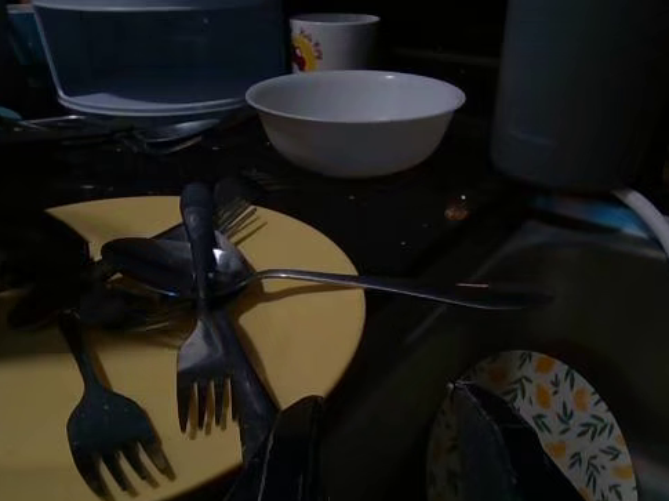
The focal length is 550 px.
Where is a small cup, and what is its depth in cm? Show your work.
Pixel: (327, 40)
Edge pixels: (291, 42), (373, 42)
Apparent size = 373 − 291 = 82 px
True size ≈ 7.4 cm
Distance from the camera = focal length × true size ÷ apparent size = 550 × 7.4 ÷ 82 = 49.6 cm
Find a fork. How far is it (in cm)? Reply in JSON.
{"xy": [106, 427], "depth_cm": 16.7}
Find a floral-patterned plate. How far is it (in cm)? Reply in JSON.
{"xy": [580, 434], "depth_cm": 40.3}
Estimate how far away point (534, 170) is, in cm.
38.2
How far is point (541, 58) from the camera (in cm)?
34.8
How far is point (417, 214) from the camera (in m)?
0.342
